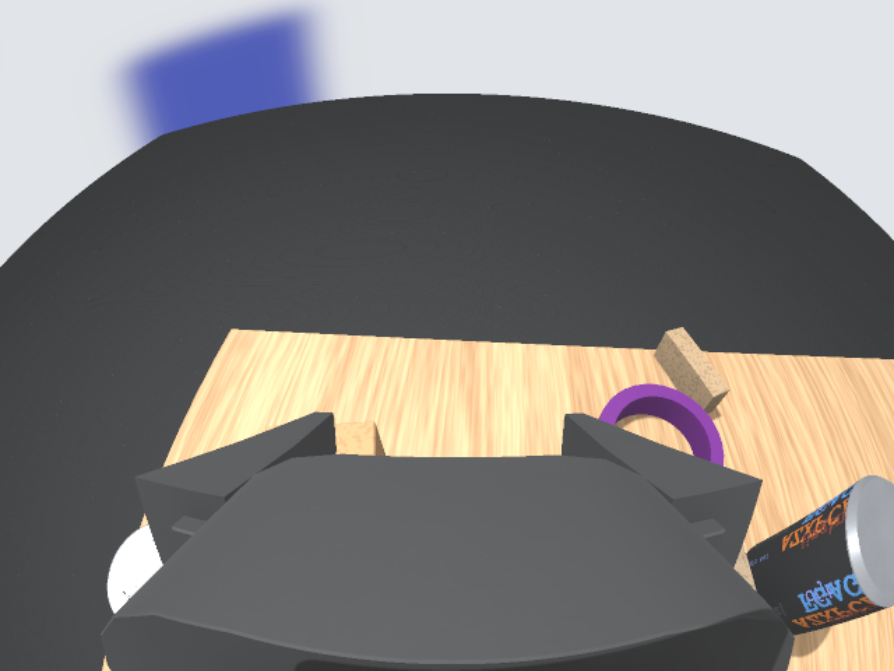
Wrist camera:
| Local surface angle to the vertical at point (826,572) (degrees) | 0 degrees |
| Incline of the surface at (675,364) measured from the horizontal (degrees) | 90 degrees |
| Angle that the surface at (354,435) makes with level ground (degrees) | 0 degrees |
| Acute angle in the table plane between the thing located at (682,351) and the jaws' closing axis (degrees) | 75 degrees |
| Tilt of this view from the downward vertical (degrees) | 44 degrees |
